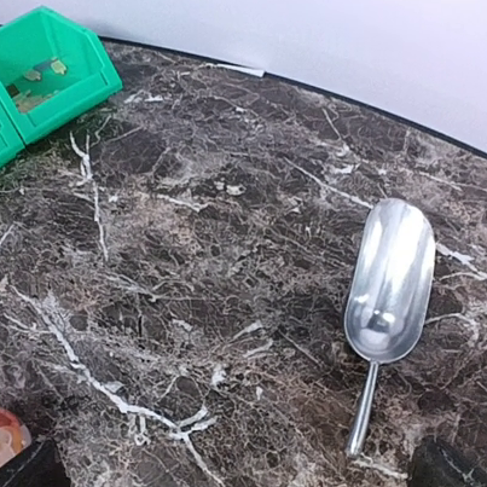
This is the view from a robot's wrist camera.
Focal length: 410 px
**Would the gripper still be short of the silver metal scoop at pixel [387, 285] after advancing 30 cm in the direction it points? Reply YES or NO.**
NO

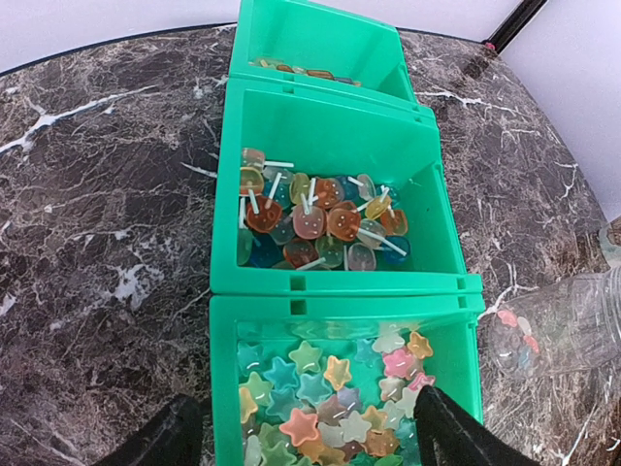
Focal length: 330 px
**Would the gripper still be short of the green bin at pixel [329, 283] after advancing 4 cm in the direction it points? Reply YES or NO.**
YES

